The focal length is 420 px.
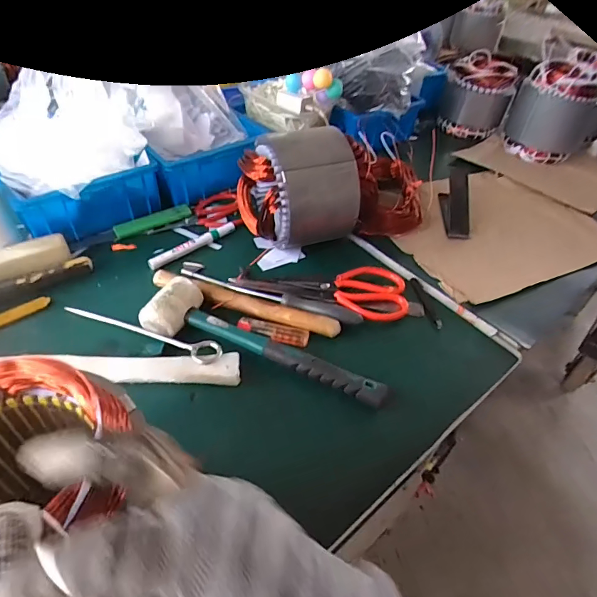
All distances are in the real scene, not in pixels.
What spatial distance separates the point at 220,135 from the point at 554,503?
1.176 metres

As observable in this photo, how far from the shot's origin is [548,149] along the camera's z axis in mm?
837

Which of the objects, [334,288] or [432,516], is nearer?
[334,288]

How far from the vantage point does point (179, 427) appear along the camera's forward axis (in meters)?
0.436

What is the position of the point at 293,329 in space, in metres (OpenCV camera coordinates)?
(-0.006, 0.037, 0.505)

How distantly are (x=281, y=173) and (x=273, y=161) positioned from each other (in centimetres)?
2.2

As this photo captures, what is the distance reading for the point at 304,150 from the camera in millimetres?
519

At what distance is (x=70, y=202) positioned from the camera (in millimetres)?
570

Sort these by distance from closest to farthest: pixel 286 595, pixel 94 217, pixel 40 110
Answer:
pixel 286 595
pixel 40 110
pixel 94 217

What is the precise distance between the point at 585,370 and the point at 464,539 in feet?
2.107

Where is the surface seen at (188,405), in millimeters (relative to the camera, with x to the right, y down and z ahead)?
(-116, 113, 442)

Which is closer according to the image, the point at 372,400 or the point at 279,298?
the point at 372,400

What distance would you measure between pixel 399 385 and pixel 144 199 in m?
0.463

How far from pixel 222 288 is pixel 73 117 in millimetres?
311

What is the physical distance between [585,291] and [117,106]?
1358 mm

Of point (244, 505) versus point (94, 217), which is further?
point (94, 217)

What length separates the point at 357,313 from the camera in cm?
53.6

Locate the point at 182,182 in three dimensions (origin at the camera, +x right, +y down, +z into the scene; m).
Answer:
(-0.180, -0.180, 0.650)

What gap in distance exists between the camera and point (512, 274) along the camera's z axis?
84.8 centimetres

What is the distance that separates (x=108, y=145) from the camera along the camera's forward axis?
0.590 metres

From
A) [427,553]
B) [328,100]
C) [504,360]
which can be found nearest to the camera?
[504,360]

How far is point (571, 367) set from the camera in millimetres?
1300

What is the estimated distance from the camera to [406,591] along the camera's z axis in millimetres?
963
